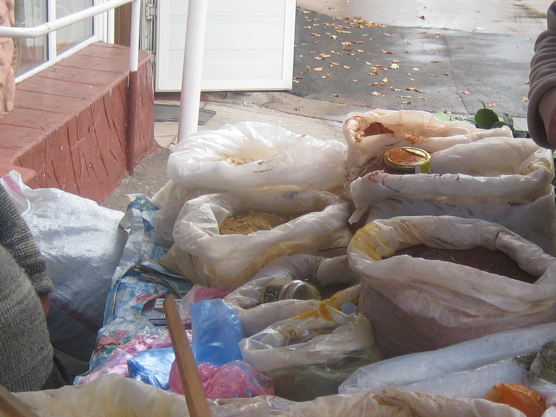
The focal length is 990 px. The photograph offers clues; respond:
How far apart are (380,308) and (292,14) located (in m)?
5.78

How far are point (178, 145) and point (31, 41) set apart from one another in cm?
220

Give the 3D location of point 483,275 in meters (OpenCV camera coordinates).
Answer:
(0.45, 0.14, 2.14)

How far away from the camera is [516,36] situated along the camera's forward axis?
11587 mm

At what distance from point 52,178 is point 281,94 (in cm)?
397

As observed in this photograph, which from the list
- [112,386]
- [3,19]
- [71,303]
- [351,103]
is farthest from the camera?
[351,103]

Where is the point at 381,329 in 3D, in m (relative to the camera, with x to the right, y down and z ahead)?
(0.24, 0.28, 2.33)

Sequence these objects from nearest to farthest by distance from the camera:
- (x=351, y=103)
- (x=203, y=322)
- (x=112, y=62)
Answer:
(x=203, y=322), (x=112, y=62), (x=351, y=103)

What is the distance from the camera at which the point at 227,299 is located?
270 centimetres

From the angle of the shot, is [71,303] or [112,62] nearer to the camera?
[71,303]

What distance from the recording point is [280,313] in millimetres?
2579

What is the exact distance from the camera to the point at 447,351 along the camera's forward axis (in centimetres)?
210

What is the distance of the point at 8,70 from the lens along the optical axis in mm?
4540

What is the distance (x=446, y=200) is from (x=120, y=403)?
57.8 inches

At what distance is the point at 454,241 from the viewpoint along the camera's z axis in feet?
8.04

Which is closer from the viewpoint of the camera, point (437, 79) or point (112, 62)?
point (112, 62)

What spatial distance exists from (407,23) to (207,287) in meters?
9.81

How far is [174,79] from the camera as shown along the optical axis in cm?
775

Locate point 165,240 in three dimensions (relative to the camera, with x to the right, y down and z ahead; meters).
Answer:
(-0.37, 0.11, 3.33)

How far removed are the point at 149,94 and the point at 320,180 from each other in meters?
2.90

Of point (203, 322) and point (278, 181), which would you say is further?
point (278, 181)

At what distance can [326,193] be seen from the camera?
324 cm

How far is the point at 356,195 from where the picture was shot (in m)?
2.92
